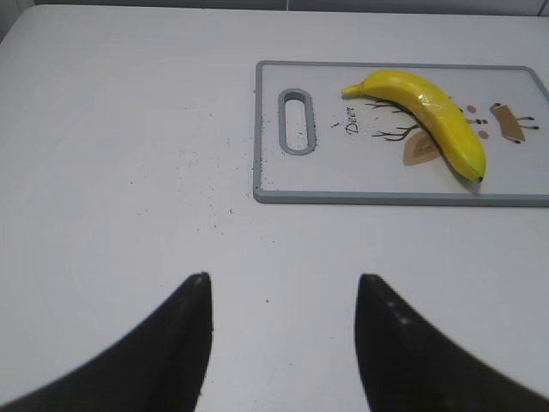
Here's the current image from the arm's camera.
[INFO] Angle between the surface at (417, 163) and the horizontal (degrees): 1
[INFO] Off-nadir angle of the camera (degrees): 37
